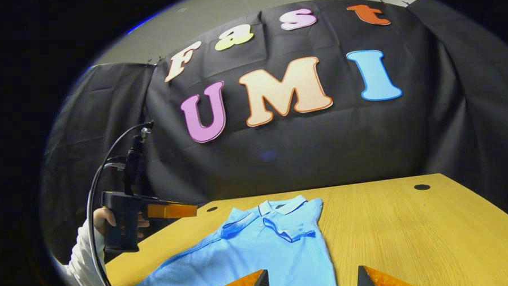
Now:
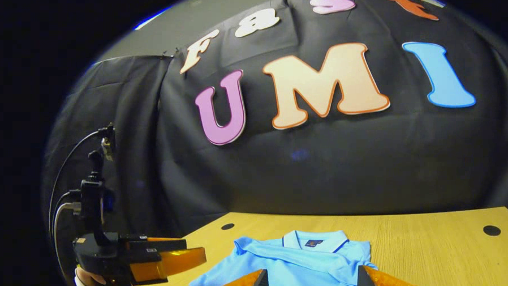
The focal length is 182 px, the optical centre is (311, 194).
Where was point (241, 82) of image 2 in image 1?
[222, 91]
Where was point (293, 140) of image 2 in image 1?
[263, 134]
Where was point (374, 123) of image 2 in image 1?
[322, 117]
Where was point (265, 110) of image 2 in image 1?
[240, 113]
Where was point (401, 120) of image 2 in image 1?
[342, 113]
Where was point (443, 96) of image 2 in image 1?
[374, 92]
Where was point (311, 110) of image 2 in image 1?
[275, 111]
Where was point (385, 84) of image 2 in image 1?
[330, 87]
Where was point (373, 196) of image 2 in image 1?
[325, 172]
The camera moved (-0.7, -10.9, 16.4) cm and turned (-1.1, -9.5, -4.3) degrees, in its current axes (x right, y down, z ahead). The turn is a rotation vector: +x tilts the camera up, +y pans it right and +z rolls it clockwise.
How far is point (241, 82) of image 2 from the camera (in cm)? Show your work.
Same point in image 1: (222, 91)
Lens distortion: too large to triangulate
Depth ~ 50.3 cm
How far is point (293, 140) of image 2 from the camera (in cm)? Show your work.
Same point in image 1: (263, 134)
Lens distortion: too large to triangulate
Depth ~ 53.9 cm
